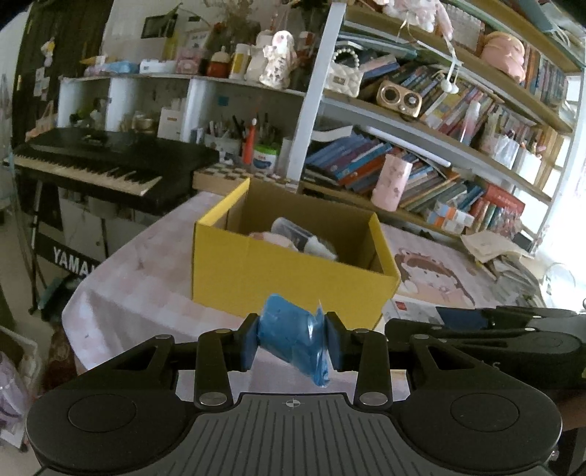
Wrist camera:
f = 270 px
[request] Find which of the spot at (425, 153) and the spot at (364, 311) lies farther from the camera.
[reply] The spot at (425, 153) is further.
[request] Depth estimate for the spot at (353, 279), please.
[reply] Maybe 287 mm.
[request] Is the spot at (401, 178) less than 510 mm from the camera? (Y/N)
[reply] N
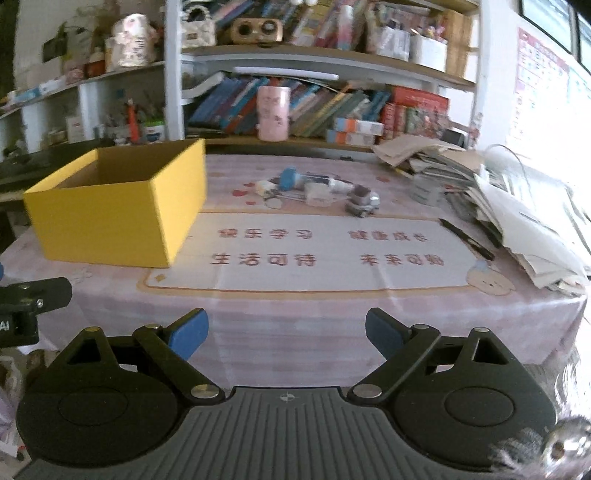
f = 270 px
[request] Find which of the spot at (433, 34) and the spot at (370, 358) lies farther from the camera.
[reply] The spot at (433, 34) is further.
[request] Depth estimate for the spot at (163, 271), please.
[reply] Maybe 319 mm.
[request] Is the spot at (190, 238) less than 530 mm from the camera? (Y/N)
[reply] Y
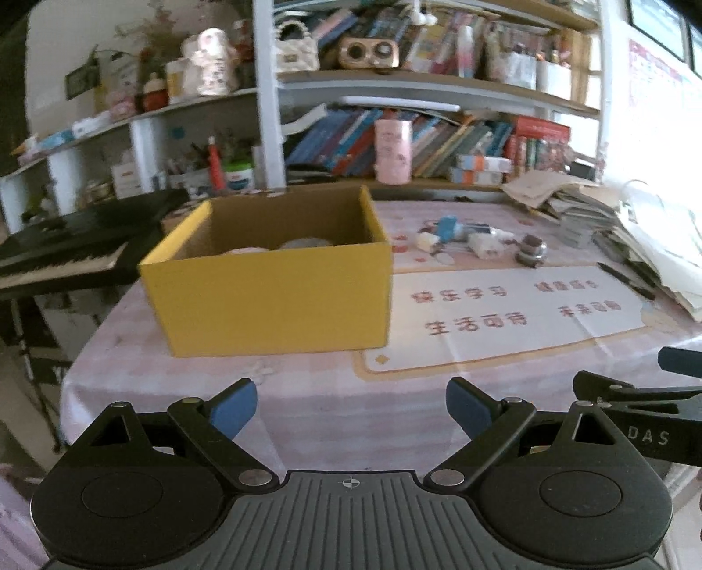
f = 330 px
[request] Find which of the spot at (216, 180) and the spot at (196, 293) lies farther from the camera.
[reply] The spot at (216, 180) is further.
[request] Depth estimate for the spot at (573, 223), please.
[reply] Maybe 568 mm.
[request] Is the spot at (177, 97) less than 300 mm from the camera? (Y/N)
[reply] N
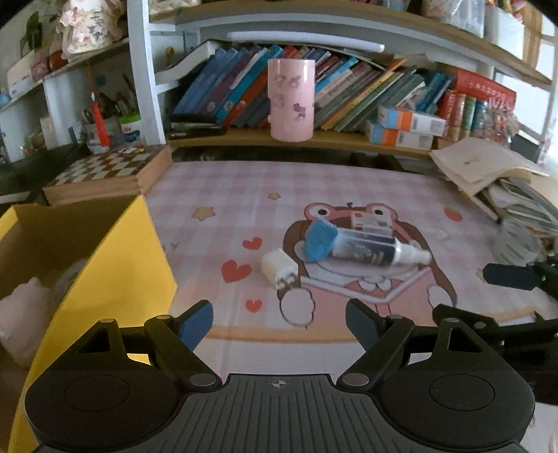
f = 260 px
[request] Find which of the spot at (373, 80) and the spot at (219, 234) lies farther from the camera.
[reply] The spot at (373, 80) is further.
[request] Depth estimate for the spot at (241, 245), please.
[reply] Maybe 309 mm.
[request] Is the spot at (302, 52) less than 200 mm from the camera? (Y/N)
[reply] N
